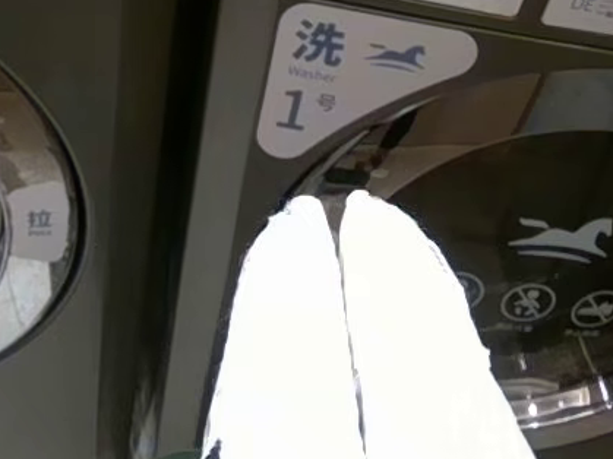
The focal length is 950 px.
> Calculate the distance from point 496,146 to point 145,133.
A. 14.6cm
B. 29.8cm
B
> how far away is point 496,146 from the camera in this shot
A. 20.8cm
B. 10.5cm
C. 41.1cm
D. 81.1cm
D
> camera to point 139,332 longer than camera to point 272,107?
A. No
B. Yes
B
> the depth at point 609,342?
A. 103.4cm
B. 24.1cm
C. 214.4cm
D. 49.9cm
A
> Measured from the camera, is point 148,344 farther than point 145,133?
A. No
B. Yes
B
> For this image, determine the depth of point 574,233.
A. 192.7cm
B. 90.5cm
B
